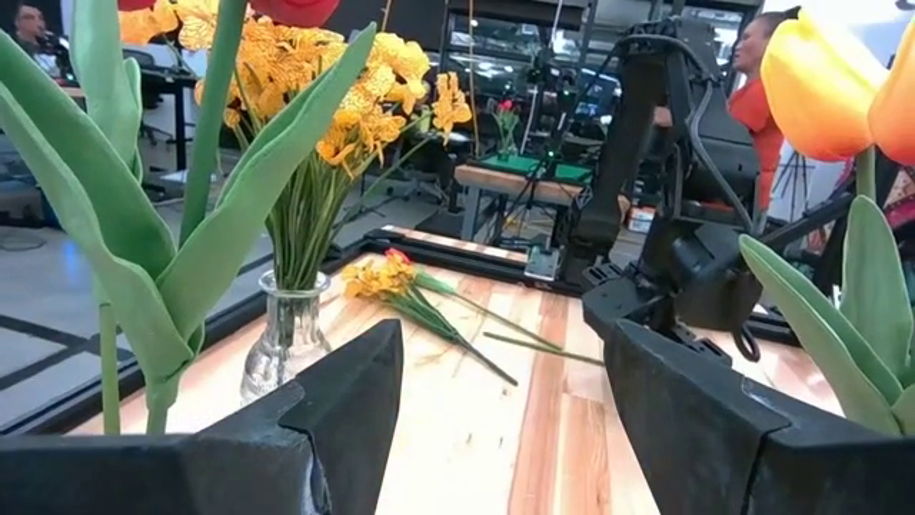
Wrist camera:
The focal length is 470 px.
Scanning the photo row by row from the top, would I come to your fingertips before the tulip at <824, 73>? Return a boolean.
False.
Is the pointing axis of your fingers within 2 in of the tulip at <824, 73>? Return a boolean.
false
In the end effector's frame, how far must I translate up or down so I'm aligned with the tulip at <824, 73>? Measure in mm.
It's 62 mm up in the gripper's frame.
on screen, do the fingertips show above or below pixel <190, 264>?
In the photo, the fingertips are below pixel <190, 264>.
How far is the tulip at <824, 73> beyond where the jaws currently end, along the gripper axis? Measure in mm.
Estimated 53 mm.
